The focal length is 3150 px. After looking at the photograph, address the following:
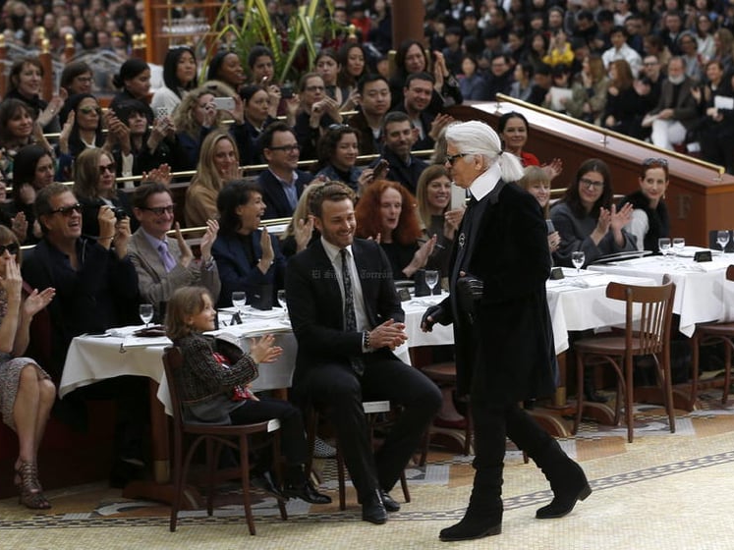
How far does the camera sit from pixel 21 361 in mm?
13477

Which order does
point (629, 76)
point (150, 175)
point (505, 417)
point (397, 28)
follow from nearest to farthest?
point (505, 417) → point (150, 175) → point (397, 28) → point (629, 76)

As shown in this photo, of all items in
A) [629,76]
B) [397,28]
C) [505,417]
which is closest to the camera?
[505,417]

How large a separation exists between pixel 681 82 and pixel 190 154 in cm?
1385

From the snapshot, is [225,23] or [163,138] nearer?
[163,138]

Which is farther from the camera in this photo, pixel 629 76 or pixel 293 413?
pixel 629 76

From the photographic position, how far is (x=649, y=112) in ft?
109

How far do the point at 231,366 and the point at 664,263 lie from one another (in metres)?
4.94

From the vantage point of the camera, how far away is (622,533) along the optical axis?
38.7 feet

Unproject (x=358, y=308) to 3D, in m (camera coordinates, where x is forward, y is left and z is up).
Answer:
(13.16, 0.04, -0.14)

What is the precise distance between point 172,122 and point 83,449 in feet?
17.5

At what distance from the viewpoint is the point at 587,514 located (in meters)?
12.4

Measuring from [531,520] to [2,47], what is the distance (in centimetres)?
2281

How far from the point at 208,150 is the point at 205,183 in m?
0.18

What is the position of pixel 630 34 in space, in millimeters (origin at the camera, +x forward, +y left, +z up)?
(35827, -2989, 2727)

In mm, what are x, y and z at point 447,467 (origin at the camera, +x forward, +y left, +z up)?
(14283, -365, -874)

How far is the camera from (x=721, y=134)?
3224cm

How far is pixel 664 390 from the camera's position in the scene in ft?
50.1

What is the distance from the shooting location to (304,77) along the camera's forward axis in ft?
69.6

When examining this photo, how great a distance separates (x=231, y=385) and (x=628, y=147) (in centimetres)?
931

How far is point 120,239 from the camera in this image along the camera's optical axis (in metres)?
14.2

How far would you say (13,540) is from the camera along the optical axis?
12.5 metres
